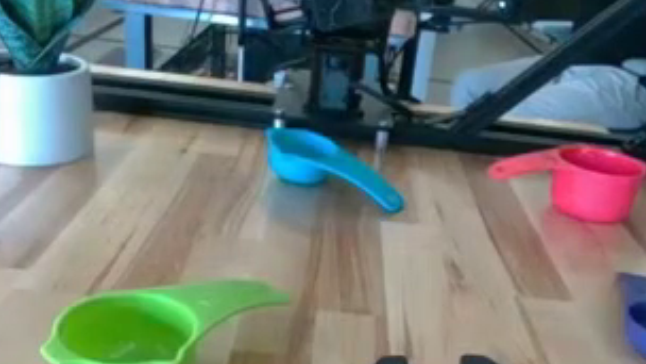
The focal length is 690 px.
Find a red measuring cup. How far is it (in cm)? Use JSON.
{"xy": [598, 179], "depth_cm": 58.8}
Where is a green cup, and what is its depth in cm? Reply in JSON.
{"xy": [126, 337], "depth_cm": 34.8}
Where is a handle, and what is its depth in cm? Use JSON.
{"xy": [540, 160], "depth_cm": 61.8}
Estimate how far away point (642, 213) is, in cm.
64.9
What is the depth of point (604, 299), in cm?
48.7
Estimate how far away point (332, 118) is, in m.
0.712
